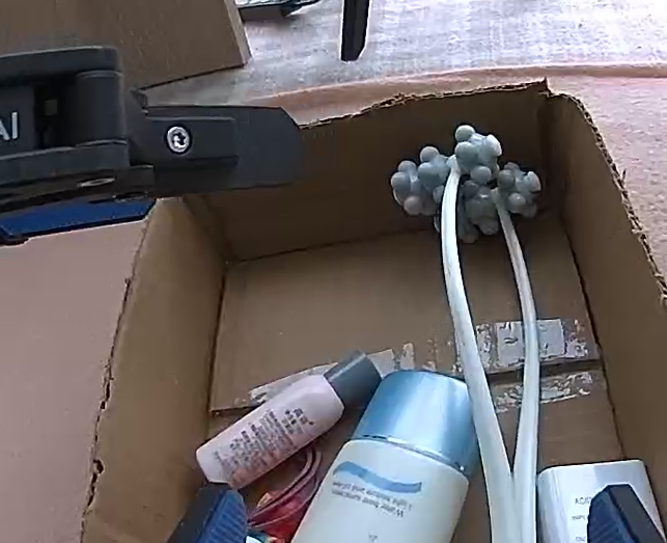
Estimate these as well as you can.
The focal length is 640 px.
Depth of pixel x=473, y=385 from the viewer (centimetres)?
18.8 cm
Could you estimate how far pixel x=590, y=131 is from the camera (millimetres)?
204 mm
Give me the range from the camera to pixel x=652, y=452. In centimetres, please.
16.4 cm
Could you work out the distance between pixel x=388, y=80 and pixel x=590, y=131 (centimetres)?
17.1 cm
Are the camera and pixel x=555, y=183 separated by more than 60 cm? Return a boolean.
false
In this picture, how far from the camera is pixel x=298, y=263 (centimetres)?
28.5 cm
